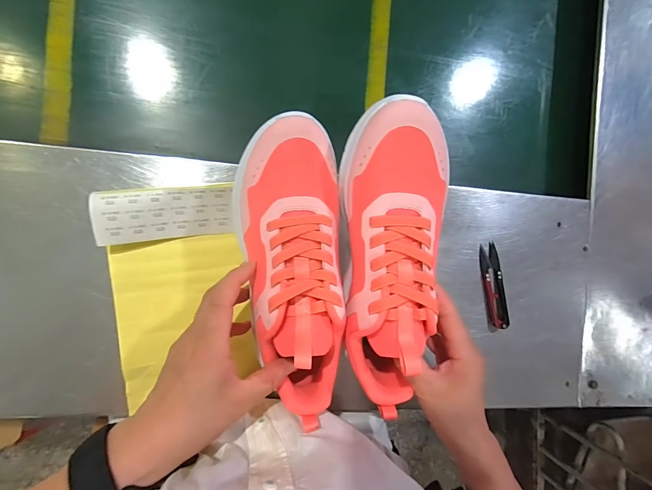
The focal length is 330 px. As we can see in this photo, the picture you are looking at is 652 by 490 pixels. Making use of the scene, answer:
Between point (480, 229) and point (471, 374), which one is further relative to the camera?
point (480, 229)

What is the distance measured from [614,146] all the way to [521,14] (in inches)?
8.51

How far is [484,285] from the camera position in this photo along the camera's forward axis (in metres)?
0.406

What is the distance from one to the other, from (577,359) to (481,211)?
9.07 inches

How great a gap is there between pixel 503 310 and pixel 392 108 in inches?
11.53

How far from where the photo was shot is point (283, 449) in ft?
0.829

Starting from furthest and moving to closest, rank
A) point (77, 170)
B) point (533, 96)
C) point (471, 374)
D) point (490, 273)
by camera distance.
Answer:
1. point (77, 170)
2. point (533, 96)
3. point (490, 273)
4. point (471, 374)

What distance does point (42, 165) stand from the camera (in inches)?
30.20

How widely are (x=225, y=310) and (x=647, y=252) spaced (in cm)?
56.0

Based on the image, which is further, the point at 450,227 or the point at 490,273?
the point at 450,227

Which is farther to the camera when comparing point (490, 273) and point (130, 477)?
point (490, 273)

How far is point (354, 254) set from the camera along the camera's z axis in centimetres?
27.2

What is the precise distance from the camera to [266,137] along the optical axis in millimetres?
273

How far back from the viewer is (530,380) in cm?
46.2

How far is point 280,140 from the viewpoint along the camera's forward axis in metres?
0.271

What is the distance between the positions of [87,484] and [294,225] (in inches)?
8.41

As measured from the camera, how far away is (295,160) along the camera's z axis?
0.892 feet

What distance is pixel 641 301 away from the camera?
463 mm

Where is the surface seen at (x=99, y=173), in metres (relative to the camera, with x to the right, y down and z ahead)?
(-0.570, -0.181, 0.823)

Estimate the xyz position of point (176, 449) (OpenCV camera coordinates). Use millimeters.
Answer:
(-101, 137, 220)

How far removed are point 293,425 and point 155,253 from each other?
213mm

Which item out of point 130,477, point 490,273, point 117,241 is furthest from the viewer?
point 490,273

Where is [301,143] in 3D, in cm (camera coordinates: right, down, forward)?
(-2.0, -8.4, 27.1)
